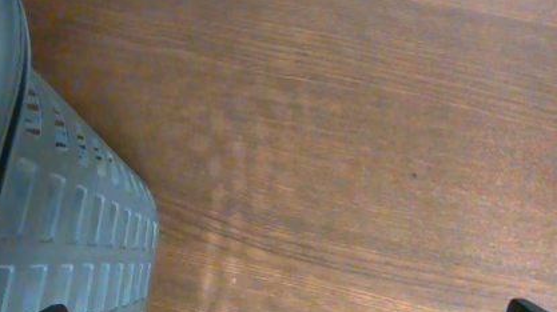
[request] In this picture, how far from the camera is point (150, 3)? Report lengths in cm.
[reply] I'd estimate 45.0 cm.
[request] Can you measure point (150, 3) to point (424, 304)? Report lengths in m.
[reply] That's roughly 0.388 m.
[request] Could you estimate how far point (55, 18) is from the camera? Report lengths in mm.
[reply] I'd estimate 453 mm.
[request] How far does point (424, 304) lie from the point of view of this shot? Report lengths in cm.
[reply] 35.3 cm, roughly.
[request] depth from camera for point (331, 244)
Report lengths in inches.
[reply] I'd say 14.6 in.
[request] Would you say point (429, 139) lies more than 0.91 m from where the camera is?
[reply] No
